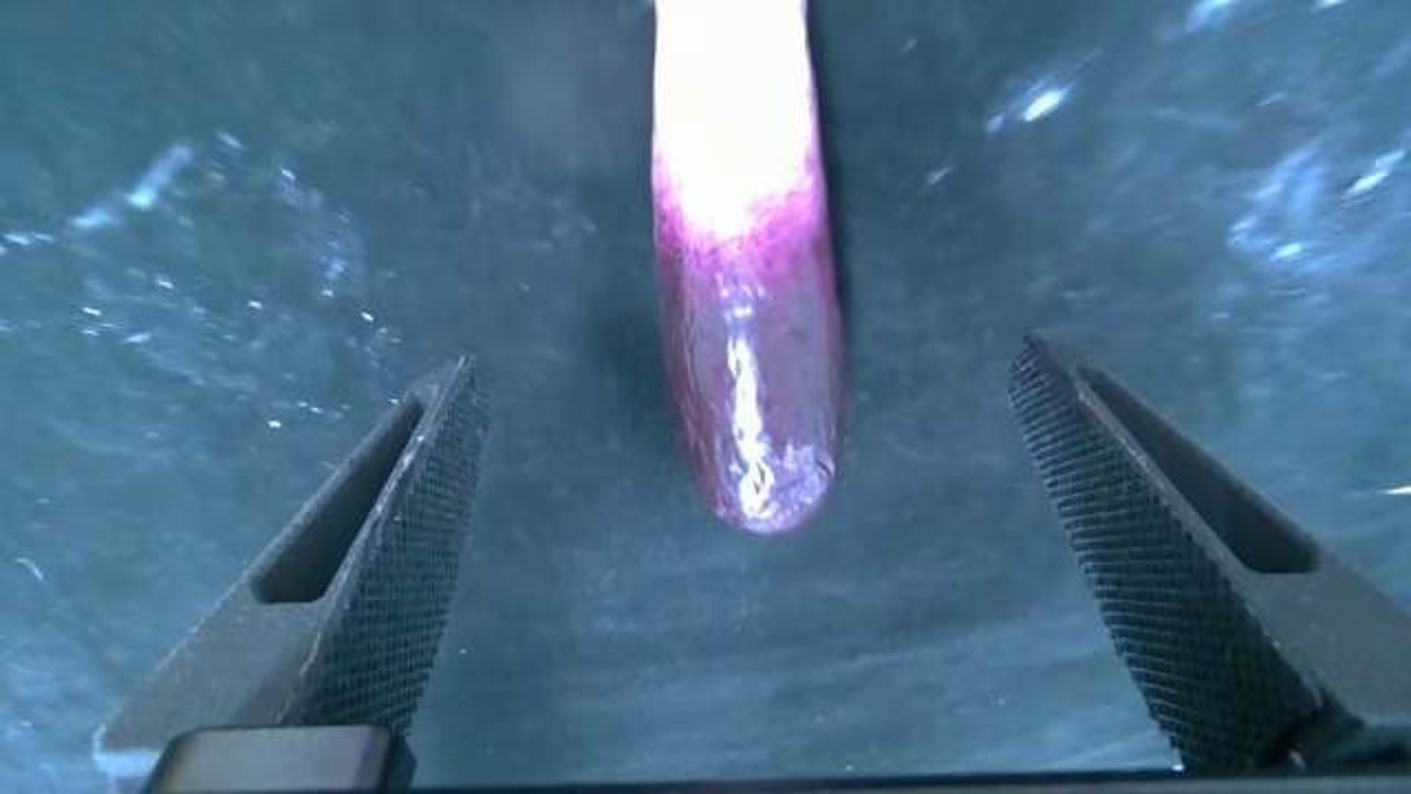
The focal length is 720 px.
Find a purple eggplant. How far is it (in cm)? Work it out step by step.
Pixel: (750, 329)
Endpoints: (657, 272), (833, 256)
Apparent size = sqrt((833 - 657)^2 + (272 - 256)^2) = 177 px
Actual size ≈ 3.8 cm
Depth = focal length * actual size / apparent size = 720 * 3.8 / 177 = 15.5 cm
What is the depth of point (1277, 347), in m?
0.219
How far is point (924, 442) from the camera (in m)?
0.228
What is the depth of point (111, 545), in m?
0.221
